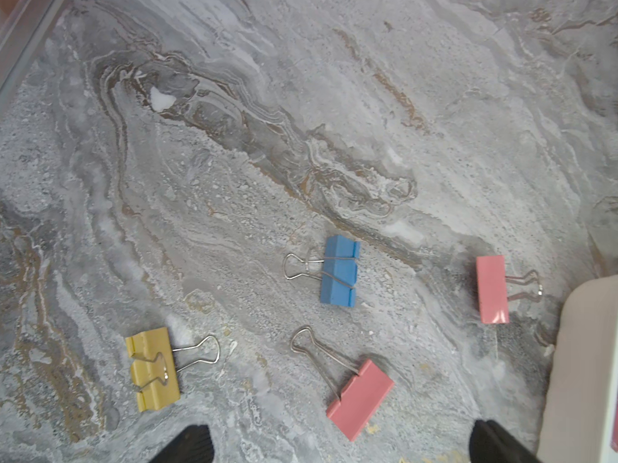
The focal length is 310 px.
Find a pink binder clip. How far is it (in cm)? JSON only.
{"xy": [356, 404], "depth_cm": 22.4}
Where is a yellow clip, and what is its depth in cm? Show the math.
Position in the image: (153, 368)
Endpoints: (130, 374), (174, 365)
Apparent size = sqrt((174 - 130)^2 + (374 - 365)^2) = 45 px
Physical size: about 3.1 cm
Distance = focal length * physical size / apparent size = 310 * 3.1 / 45 = 21.4 cm
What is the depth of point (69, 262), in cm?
22.7
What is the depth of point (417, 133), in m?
0.274
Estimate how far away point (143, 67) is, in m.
0.253
